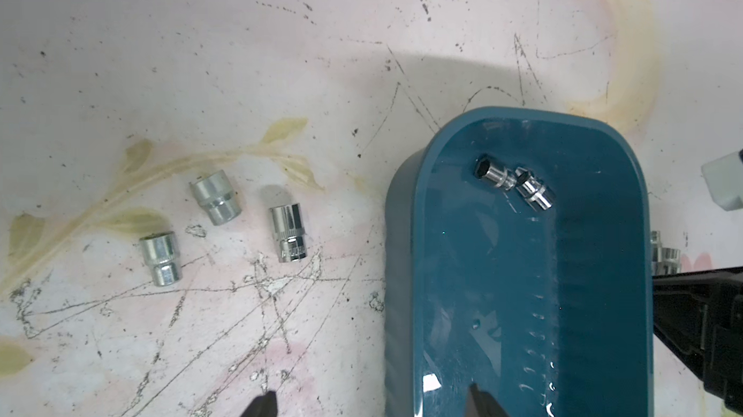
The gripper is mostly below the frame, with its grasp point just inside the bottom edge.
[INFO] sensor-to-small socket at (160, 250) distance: 173 mm
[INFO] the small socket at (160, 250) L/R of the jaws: left
